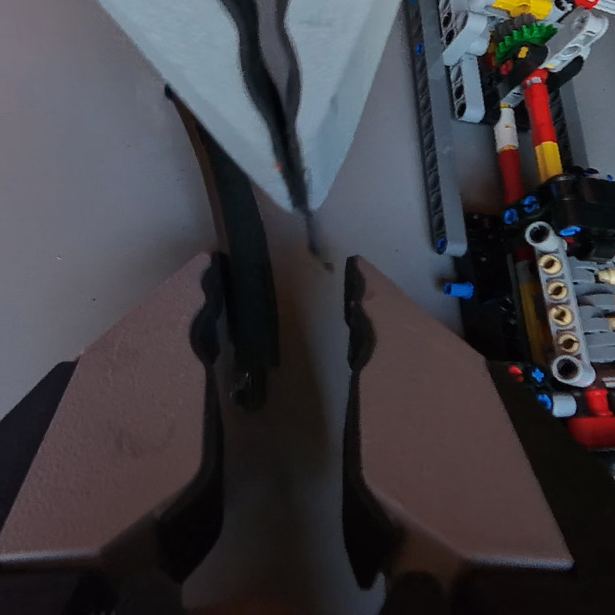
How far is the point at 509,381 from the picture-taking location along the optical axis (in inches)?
3.59

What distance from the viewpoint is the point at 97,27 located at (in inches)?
6.30

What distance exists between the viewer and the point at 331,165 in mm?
111

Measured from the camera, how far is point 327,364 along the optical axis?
159mm

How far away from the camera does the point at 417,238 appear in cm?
18.4

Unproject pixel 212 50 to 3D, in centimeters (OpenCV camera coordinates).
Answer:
(-1.7, -4.5, 8.9)

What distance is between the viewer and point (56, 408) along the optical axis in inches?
3.22

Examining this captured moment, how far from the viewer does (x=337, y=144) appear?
4.20 inches

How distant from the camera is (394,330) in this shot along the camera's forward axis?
10.2cm

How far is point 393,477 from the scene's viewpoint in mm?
74

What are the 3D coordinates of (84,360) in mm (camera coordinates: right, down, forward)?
(-41, 10, 92)
